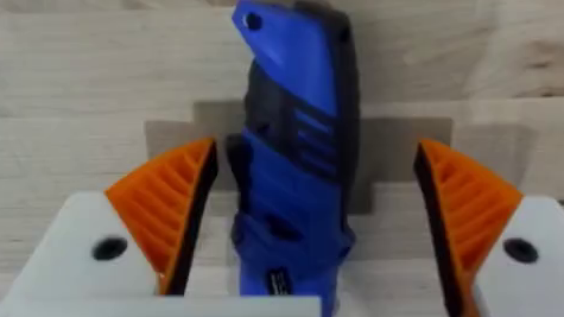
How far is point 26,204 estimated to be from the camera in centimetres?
23.4

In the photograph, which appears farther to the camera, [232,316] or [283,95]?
[283,95]

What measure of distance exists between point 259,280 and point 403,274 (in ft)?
0.293

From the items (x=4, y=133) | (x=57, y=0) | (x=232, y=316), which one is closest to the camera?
(x=232, y=316)

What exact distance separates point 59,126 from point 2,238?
78 mm

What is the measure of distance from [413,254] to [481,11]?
134mm

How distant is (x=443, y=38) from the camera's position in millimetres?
191

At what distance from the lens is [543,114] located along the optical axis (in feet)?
0.678

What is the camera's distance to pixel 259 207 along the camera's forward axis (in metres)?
0.188

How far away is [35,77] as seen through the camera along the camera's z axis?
8.00 inches

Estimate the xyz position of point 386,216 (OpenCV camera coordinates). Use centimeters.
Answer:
(5.6, 3.1, 23.4)

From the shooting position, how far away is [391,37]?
192mm

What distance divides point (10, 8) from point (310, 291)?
0.613ft

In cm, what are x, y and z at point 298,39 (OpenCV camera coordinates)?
(0.6, -4.4, 15.8)

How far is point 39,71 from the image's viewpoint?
0.202m

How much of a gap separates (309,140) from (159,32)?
84 millimetres

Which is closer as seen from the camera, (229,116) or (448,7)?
(448,7)

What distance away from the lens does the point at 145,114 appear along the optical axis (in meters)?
0.210

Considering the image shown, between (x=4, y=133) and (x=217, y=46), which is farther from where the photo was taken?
(x=4, y=133)

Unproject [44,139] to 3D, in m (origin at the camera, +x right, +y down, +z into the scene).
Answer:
(-0.115, -0.010, 0.217)

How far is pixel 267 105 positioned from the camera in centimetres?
17.1

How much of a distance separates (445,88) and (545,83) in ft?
0.158

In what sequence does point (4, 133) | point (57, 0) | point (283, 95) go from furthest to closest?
point (4, 133)
point (57, 0)
point (283, 95)
